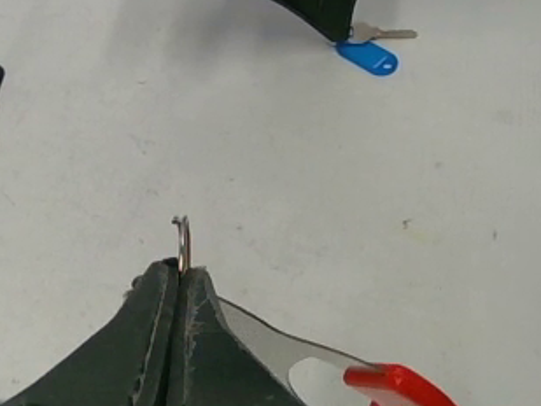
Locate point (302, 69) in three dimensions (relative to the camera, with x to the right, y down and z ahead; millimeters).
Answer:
(22, -96, 500)

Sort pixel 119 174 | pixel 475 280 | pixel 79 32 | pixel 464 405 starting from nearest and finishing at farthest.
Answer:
1. pixel 464 405
2. pixel 475 280
3. pixel 119 174
4. pixel 79 32

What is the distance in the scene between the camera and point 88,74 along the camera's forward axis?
52.6 cm

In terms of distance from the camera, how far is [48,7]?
22.62 inches

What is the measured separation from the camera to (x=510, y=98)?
1.521 ft

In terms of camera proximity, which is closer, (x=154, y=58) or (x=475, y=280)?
(x=475, y=280)

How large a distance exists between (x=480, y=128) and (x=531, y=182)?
0.05 metres

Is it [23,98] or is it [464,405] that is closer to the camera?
[464,405]

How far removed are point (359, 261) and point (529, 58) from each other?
0.19 metres

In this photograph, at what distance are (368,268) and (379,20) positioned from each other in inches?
7.94

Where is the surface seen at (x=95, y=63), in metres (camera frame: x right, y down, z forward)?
(-0.138, -0.109, 0.531)

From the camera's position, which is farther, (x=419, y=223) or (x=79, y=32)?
(x=79, y=32)

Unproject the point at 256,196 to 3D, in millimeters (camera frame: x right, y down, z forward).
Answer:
(-10, -4, 448)

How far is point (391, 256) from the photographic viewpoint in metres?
0.42

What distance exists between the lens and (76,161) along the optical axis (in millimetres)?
483

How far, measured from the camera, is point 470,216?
1.390ft

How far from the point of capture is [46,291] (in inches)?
16.97

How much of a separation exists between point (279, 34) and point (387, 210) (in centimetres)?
17.2

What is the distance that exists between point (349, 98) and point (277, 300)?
15.5cm

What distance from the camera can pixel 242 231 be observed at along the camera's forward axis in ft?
1.43

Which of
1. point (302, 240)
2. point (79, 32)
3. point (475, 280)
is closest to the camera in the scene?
point (475, 280)

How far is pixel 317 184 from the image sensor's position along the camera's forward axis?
0.45 metres

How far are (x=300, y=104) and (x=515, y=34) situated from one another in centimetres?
15.6
